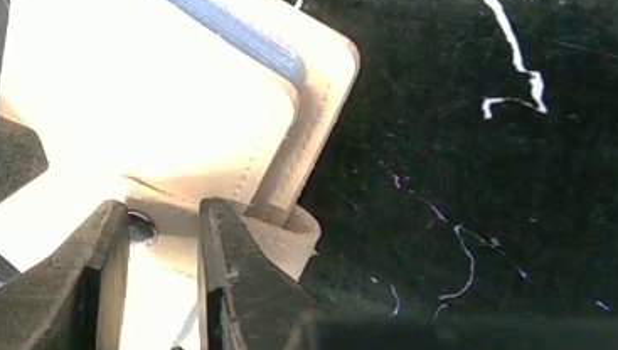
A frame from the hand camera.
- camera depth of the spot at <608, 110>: 11.6cm
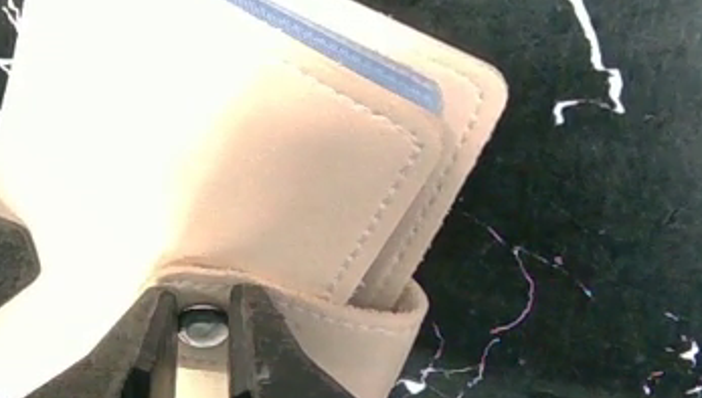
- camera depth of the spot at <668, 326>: 14.9cm
